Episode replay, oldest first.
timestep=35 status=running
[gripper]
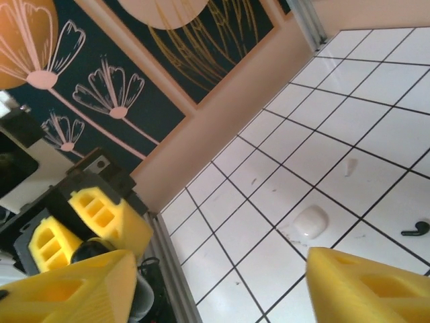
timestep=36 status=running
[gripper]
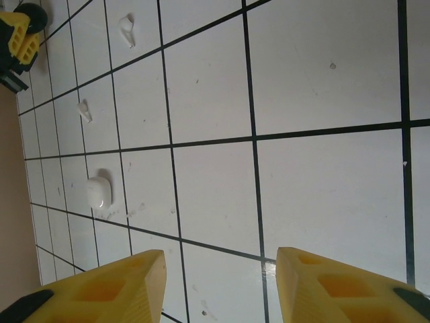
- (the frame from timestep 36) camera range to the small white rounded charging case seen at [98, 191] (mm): 355
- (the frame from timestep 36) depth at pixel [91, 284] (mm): 69
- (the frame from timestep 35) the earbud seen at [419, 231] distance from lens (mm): 331
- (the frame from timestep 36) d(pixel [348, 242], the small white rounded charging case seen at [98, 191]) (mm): 305
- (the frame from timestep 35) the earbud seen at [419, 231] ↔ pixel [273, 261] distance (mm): 205
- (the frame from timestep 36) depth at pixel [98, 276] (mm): 71
